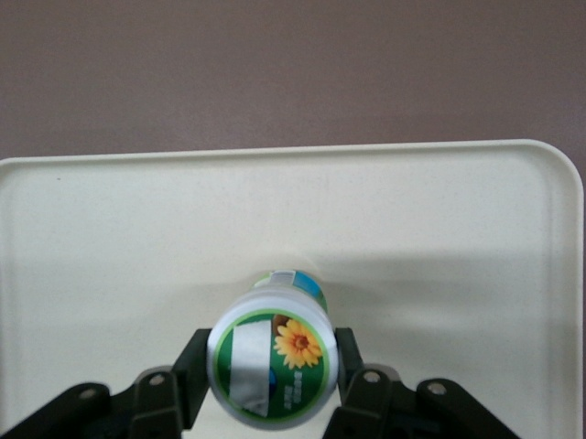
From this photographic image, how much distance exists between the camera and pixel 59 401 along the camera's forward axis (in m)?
0.096

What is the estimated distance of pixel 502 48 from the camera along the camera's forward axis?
21.9cm

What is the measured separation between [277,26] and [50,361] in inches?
10.98

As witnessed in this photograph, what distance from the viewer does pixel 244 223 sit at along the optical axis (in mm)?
234

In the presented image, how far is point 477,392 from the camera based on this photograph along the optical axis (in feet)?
0.741

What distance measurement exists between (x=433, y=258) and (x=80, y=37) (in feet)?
0.919

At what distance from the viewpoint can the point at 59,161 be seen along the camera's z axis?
235mm

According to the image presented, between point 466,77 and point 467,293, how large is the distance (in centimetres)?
13.8

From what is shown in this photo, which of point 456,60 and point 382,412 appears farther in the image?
point 456,60

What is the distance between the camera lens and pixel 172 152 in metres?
0.230

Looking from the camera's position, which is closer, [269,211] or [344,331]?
[344,331]

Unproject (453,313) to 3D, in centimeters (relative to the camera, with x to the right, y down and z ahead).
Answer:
(10.0, 6.0, 22.5)

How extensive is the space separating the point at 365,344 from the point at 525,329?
101 millimetres

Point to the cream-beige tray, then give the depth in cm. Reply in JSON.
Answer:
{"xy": [439, 238], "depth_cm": 22.5}

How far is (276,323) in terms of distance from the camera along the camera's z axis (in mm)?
138

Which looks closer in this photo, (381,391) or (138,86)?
(381,391)

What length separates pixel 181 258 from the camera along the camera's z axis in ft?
0.779

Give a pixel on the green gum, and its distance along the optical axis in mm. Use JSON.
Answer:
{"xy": [273, 366], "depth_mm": 137}

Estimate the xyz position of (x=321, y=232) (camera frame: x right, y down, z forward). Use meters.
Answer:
(0.016, 0.008, 0.230)
